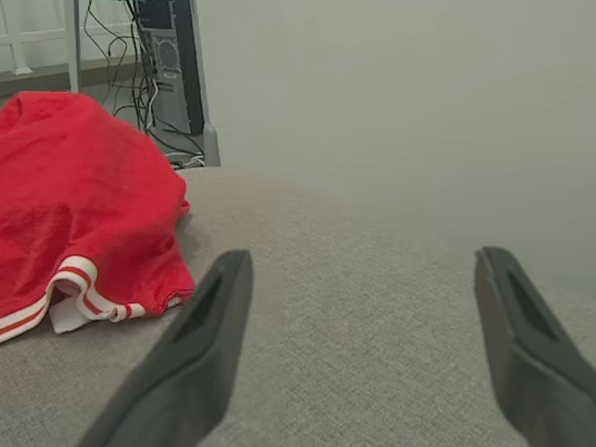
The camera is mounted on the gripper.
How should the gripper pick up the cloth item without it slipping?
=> Pinch a raised fold, then lift slowly.
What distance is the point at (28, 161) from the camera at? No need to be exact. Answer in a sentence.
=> The camera sees the point at (28, 161) at a depth of 36 centimeters.
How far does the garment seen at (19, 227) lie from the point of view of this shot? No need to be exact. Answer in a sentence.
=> The camera sees the garment seen at (19, 227) at a depth of 34 centimeters.
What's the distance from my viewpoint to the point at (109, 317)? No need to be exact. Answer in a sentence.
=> The range from the camera to the point at (109, 317) is 32 centimeters.
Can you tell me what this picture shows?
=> A gripper's two dark fingers reach over a grey textured surface with a crumpled red cloth item on the left, and a computer tower with tangled cables stands in the background beside a plain pale wall or panel.
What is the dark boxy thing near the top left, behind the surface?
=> It looks like a computer tower with cables hanging around it.
